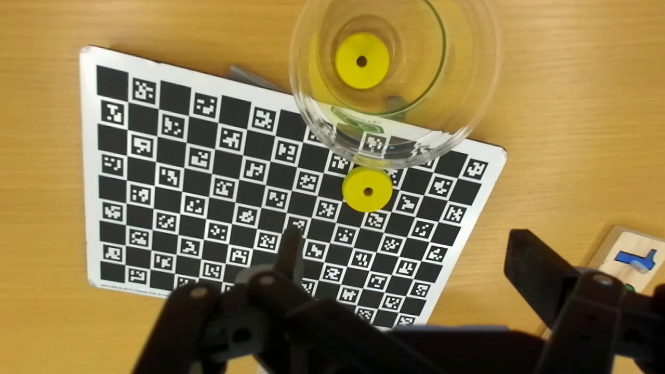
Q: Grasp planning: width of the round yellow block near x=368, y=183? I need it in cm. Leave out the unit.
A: 3.7
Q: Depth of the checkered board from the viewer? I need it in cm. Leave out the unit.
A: 28.1
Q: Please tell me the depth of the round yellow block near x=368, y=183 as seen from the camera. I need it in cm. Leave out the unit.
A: 27.7
